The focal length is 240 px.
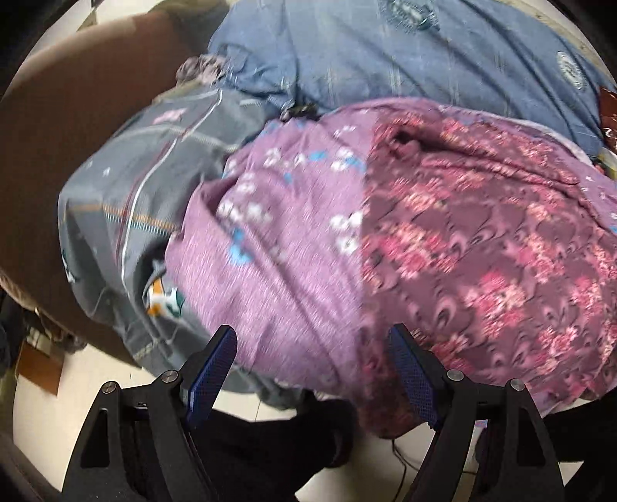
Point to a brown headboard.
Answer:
[77, 116]

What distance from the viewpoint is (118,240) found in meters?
0.220

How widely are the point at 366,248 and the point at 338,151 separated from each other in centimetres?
18.9

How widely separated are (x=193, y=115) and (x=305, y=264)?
1.363 ft

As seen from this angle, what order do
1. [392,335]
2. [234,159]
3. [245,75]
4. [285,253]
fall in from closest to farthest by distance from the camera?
[392,335]
[285,253]
[234,159]
[245,75]

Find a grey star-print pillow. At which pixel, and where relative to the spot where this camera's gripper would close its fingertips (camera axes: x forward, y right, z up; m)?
(154, 185), offset (0.111, -0.197, 0.132)

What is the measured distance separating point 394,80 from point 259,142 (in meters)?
0.339

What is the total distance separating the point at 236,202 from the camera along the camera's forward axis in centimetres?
23.5

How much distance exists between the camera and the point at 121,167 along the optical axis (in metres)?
0.241

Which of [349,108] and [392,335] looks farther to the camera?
[349,108]

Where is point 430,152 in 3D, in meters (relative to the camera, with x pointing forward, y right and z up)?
(0.261, 0.158, 0.146)

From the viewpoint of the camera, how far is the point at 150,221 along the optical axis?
0.226 metres

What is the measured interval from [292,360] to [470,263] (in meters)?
0.166

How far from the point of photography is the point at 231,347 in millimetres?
105

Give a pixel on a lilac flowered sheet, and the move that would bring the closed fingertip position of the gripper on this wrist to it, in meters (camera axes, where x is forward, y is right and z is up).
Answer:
(277,239), offset (0.087, -0.030, 0.056)

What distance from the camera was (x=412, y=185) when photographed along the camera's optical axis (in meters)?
0.229

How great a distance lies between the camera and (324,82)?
0.433 m

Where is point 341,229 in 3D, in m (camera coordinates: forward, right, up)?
(0.214, 0.027, 0.030)

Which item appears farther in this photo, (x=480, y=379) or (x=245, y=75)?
(x=245, y=75)

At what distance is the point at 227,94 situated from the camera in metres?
0.440
